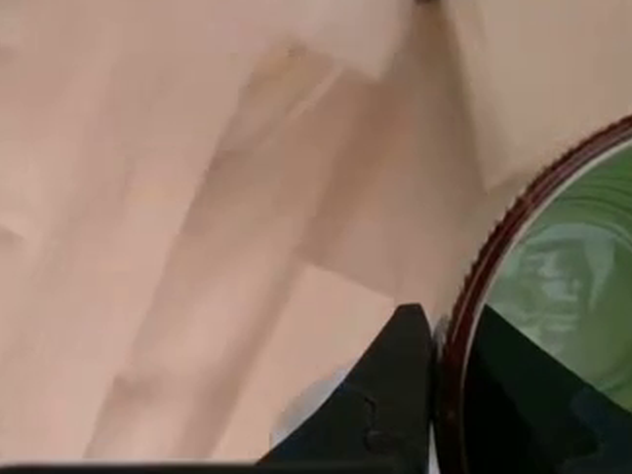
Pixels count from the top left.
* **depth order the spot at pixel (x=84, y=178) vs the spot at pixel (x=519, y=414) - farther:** The spot at pixel (x=84, y=178)
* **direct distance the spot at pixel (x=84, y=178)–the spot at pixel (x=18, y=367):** 0.08 m
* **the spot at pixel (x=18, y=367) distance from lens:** 0.27 m
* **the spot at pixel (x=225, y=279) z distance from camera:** 0.27 m
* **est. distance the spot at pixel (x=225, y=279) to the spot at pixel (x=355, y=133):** 0.08 m
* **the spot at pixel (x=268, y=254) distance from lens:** 0.27 m
